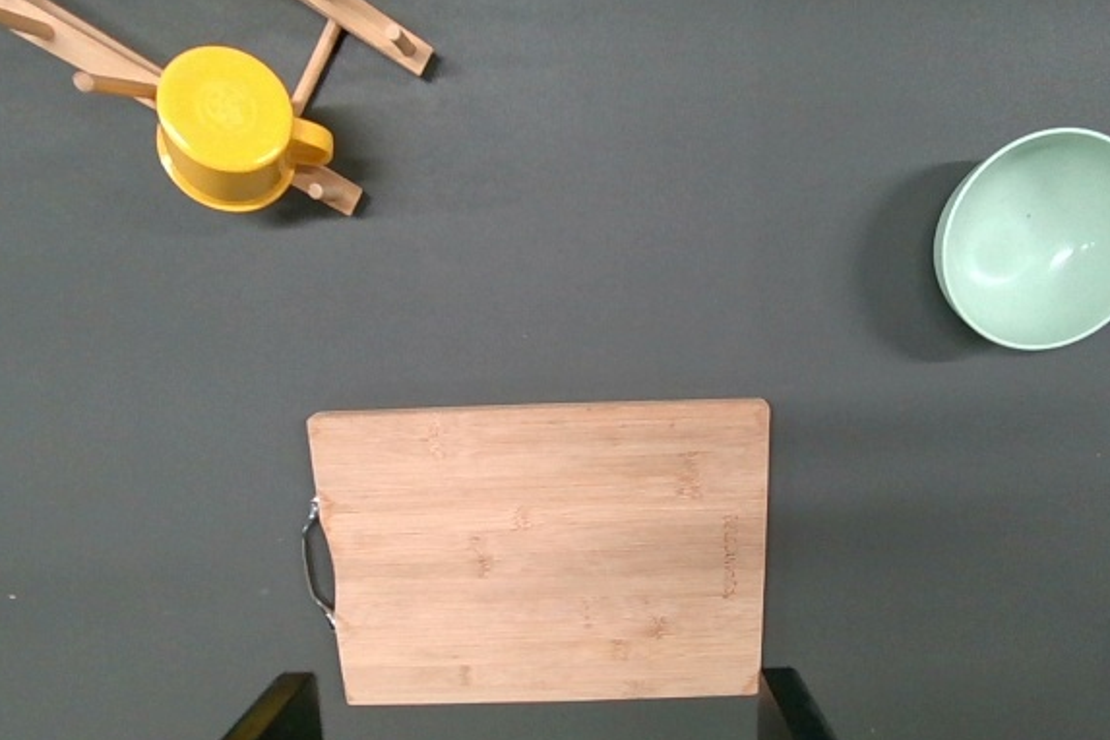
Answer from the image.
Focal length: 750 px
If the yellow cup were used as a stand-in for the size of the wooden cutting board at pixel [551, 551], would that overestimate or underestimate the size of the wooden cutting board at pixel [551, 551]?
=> underestimate
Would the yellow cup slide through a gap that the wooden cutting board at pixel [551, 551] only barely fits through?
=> yes
